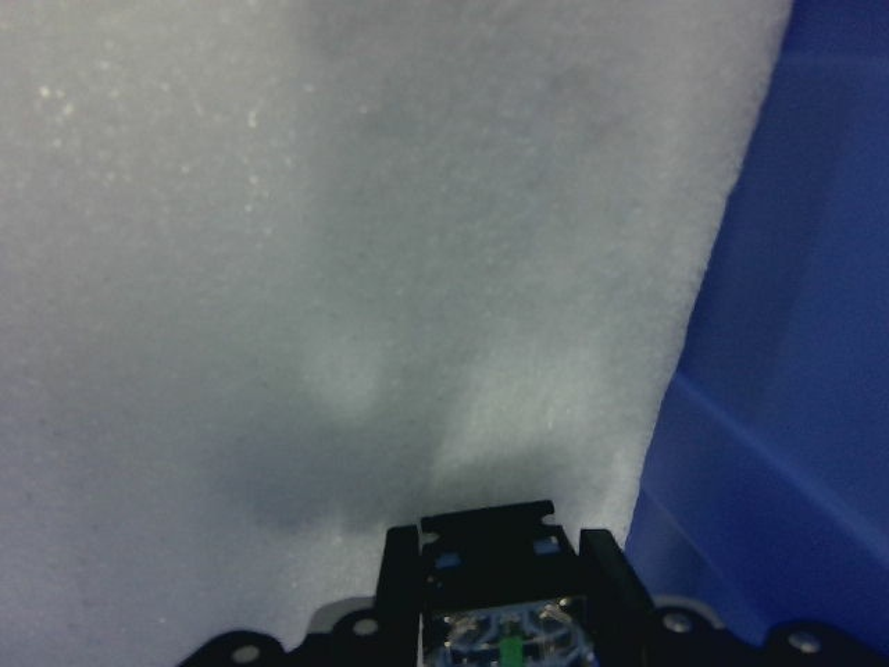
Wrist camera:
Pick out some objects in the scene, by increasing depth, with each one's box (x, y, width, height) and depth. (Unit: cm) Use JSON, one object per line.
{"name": "white foam sheet", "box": [0, 0, 788, 666], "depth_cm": 13.4}
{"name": "blue plastic bin", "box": [628, 0, 261, 653], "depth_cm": 14.6}

